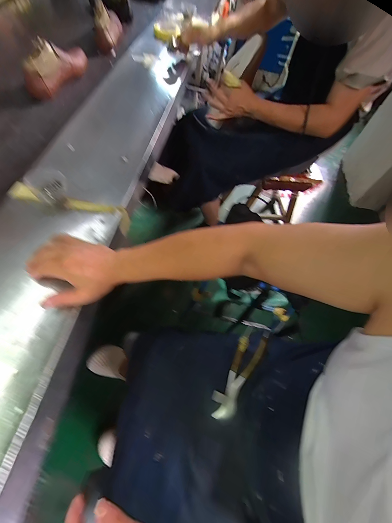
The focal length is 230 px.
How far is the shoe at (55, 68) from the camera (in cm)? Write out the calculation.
Edge pixels: (22, 66), (87, 66)
True size parallel to the image plane ≈ 19.5 cm
Apparent size = 87 − 22 = 65 px
Distance = focal length × true size ÷ apparent size = 230 × 19.5 ÷ 65 = 69.0 cm
